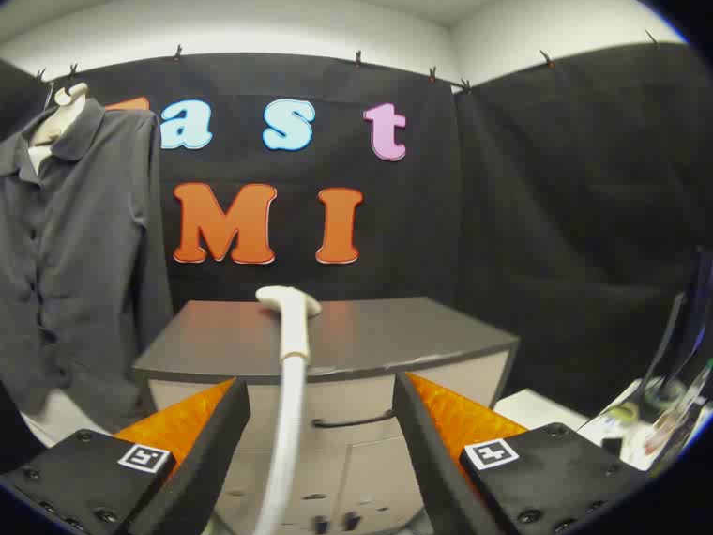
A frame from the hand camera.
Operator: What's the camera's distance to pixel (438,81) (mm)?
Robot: 1278 mm
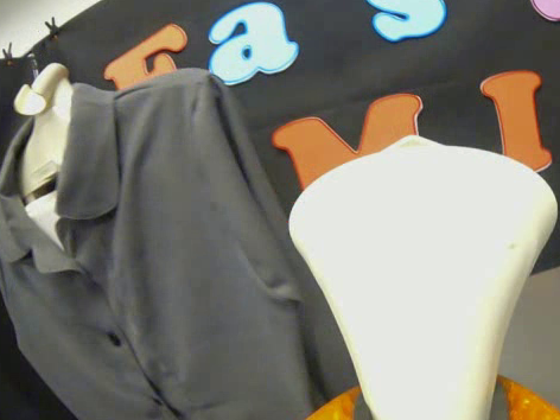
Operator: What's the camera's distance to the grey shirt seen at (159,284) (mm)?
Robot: 389 mm
